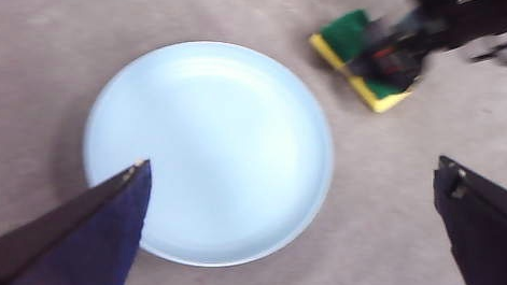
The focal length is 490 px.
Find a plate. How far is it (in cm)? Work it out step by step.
Pixel: (231, 129)
Endpoints: (134, 60), (288, 242)
Apparent span = √((288 − 134)² + (242 − 60)²) = 238 px
Actual span ≈ 20.2 cm
Depth = focal length × actual span / apparent span = 490 × 20.2 / 238 = 41.6 cm
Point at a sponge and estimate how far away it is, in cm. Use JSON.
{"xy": [339, 42], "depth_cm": 50.0}
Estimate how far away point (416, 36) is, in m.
0.410
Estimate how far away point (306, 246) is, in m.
0.409
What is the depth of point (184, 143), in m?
0.425
